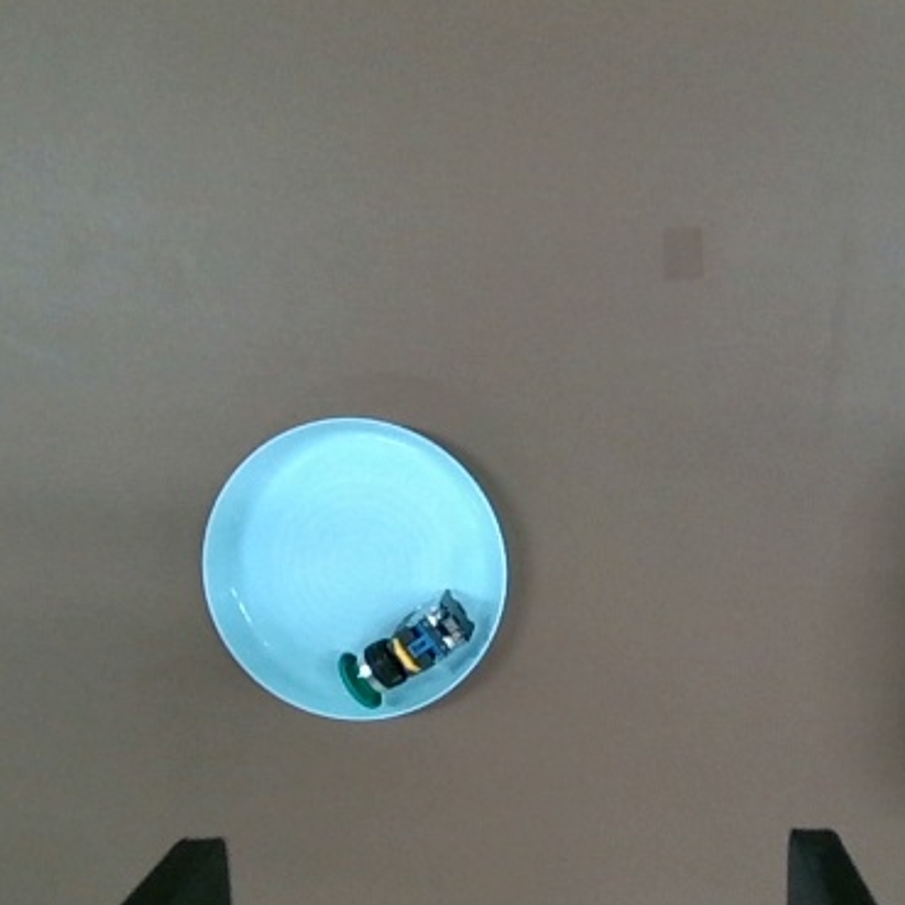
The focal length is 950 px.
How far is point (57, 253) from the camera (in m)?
0.57
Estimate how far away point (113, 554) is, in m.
0.59
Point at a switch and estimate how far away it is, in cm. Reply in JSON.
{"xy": [409, 654], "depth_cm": 54.5}
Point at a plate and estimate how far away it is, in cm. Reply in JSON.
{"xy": [311, 534], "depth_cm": 58.0}
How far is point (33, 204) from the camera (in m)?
0.57
